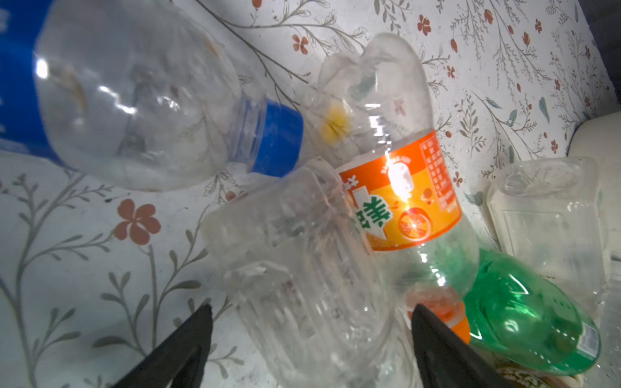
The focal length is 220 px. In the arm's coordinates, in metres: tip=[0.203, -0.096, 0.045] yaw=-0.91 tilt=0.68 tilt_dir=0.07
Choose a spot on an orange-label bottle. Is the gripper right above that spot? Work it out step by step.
Orange-label bottle: at (399, 188)
Spot straight below the gripper: (283, 292)
Offset right in the picture ≈ 0.035 m
Offset up in the picture ≈ 0.053 m
Picture right, in the arm's axes = (cos(yaw), sin(yaw)) = (cos(-0.91), sin(-0.91)) = (0.614, -0.790)
Picture up, in the arm's axes = (-sin(yaw), cos(yaw)) = (0.790, 0.614)
Move = offset right * picture right + offset up * picture up = 0.035 * (0.614, -0.790) + 0.053 * (0.790, 0.614) = (0.063, 0.005) m
New position = tip + move = (0.203, -0.096) + (0.063, 0.005) = (0.266, -0.091) m
Distance to move = sqrt(0.063^2 + 0.005^2) = 0.063 m
Lined up (within 0.02 m)? 0.063 >= 0.02, so no
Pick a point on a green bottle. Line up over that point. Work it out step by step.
Green bottle: at (529, 324)
Spot straight below the gripper: (283, 292)
Offset right in the picture ≈ 0.128 m
Offset up in the picture ≈ -0.017 m
Picture right, in the arm's axes = (cos(yaw), sin(yaw)) = (cos(-0.91), sin(-0.91)) = (0.614, -0.790)
Picture up, in the arm's axes = (-sin(yaw), cos(yaw)) = (0.790, 0.614)
Move = offset right * picture right + offset up * picture up = 0.128 * (0.614, -0.790) + (-0.017) * (0.790, 0.614) = (0.065, -0.112) m
New position = tip + move = (0.203, -0.096) + (0.065, -0.112) = (0.268, -0.208) m
Distance to move = sqrt(0.065^2 + (-0.112)^2) = 0.129 m
Already lined up (within 0.02 m)? 0.129 >= 0.02, so no
